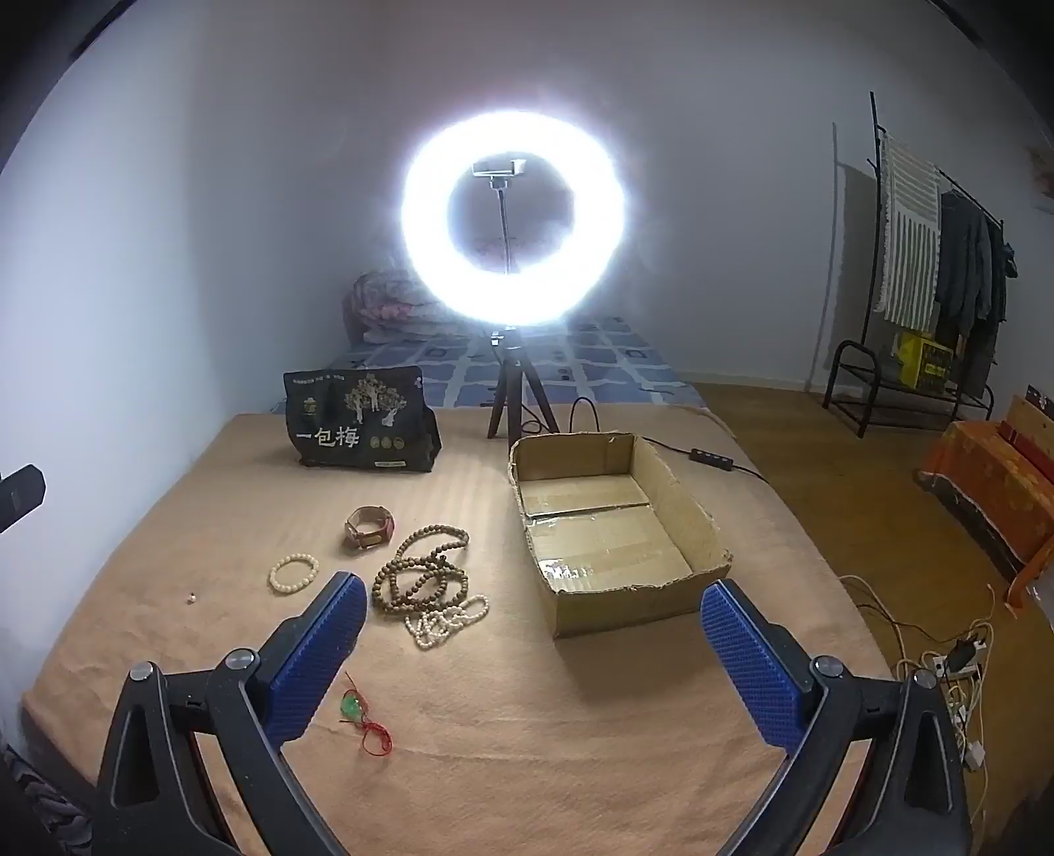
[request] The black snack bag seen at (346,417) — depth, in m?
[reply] Approx. 0.546 m.
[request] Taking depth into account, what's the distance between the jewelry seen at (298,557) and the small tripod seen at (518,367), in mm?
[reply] Approx. 368 mm.
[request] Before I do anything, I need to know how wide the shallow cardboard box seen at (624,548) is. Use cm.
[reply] Approx. 18.4 cm.
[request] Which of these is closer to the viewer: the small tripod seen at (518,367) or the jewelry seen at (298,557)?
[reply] The jewelry.
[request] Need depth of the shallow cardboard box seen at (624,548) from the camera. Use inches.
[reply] Approx. 16.5 in.
